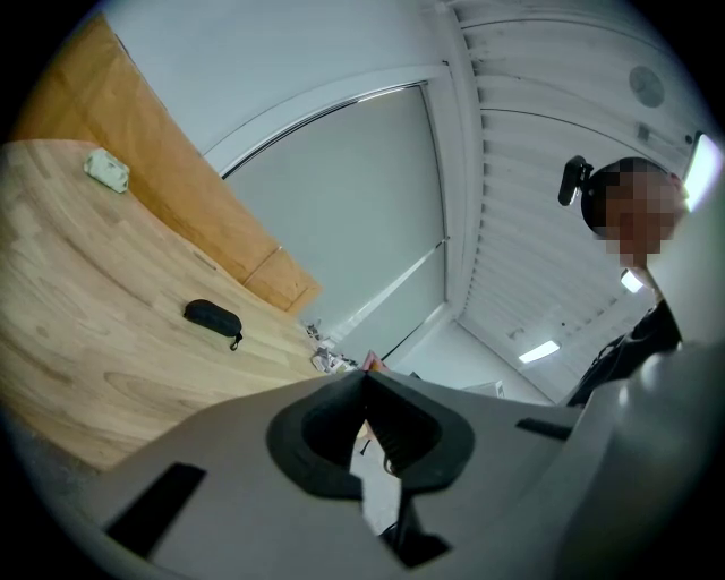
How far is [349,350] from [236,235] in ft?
6.351

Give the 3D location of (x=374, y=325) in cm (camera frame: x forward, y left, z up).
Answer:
(221.6, -14.5, -49.7)

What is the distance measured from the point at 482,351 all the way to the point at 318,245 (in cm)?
407.6

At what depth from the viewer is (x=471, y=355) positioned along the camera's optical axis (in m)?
3.277

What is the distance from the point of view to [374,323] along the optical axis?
218.5cm

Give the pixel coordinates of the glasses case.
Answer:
[212, 321]

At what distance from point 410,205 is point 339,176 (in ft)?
2.594

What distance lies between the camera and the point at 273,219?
2.832 feet

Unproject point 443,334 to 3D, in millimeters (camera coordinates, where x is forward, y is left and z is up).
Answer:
(3585, -1814, -1059)

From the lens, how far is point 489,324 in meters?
3.094

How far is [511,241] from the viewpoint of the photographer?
5.480 ft

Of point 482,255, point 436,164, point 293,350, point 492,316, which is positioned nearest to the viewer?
point 293,350

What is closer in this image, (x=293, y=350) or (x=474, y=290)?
(x=293, y=350)

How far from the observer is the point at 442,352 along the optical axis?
3.387 metres

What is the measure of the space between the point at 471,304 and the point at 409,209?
9.138 feet

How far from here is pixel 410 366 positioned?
330.4cm

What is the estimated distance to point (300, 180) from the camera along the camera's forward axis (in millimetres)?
832

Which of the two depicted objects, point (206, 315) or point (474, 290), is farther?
point (474, 290)
